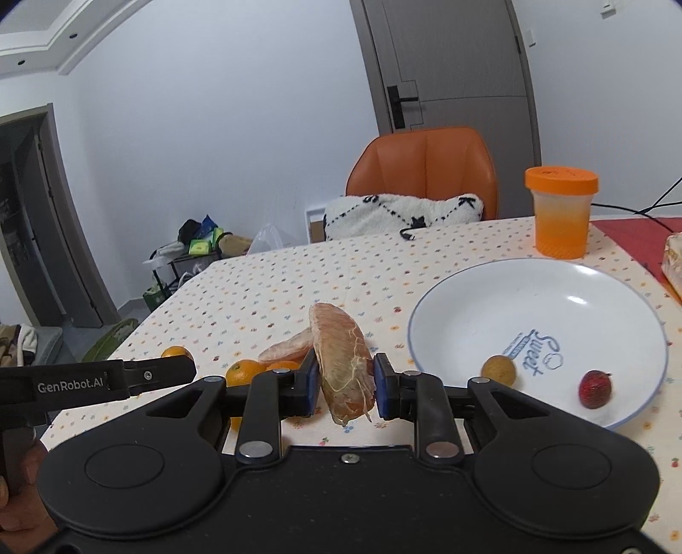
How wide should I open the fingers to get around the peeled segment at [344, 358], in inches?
0.9 in
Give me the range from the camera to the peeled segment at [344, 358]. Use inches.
4.9 in
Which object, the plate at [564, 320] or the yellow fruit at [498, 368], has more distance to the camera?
The plate
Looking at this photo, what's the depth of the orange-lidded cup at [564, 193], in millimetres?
293 mm
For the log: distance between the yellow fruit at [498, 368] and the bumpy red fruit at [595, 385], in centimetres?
6.9 cm
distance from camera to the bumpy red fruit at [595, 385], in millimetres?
146 mm
